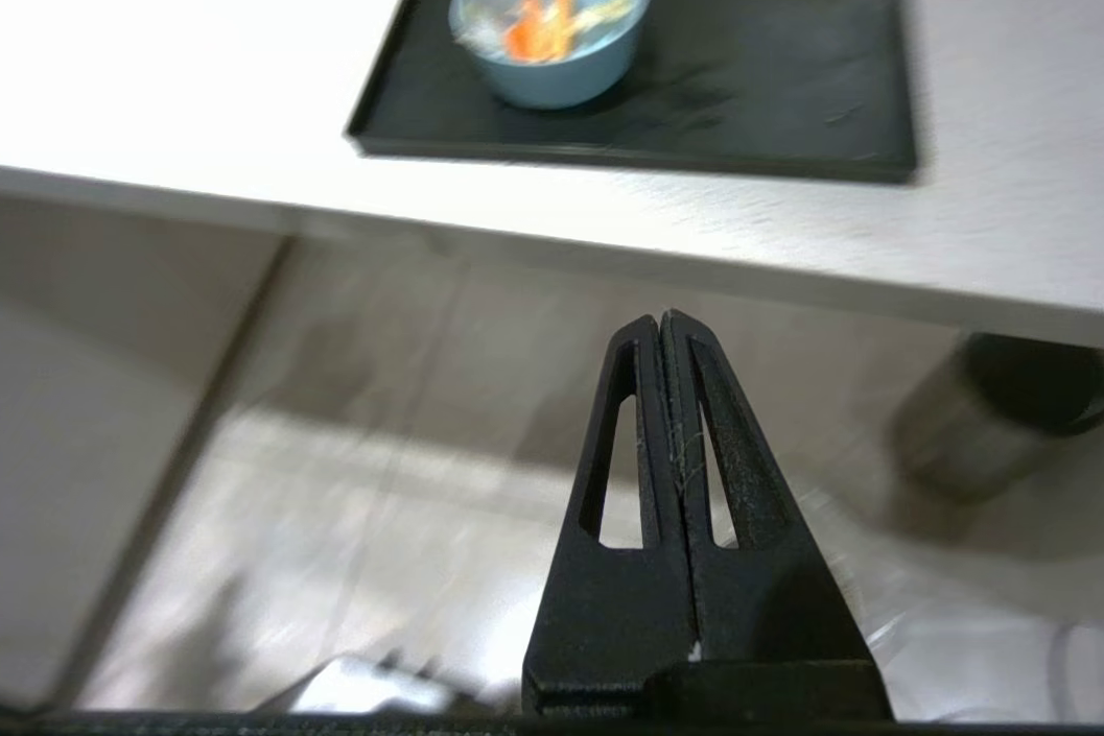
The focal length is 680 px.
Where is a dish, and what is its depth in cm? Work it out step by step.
Location: (563, 84)
Endpoints: (461, 47), (636, 47)
Span in pixels = 636 - 461 = 175 px
Actual span: about 11.2 cm
Depth = focal length * actual span / span in pixels = 680 * 11.2 / 175 = 43.5 cm
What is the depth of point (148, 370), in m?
1.113
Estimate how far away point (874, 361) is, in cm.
128.4
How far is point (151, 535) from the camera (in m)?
1.227
